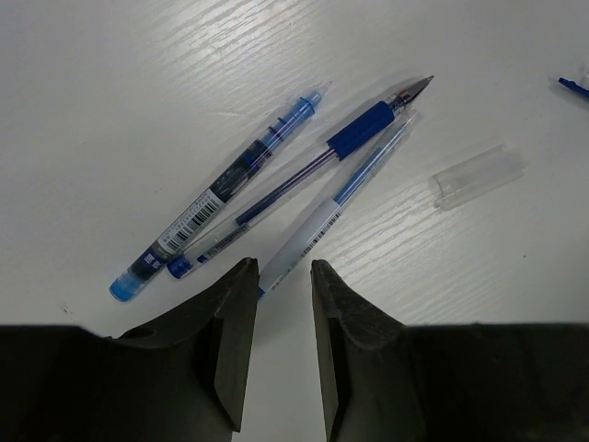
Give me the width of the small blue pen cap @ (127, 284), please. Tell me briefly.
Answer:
12 mm or so.
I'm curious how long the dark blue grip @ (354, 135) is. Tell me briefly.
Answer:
Probably 29 mm.
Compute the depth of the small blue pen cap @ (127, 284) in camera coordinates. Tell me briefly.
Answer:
143 mm.
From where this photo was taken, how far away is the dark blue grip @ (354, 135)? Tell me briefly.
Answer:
Close to 149 mm.
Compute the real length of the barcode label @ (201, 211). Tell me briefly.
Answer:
Maybe 29 mm.
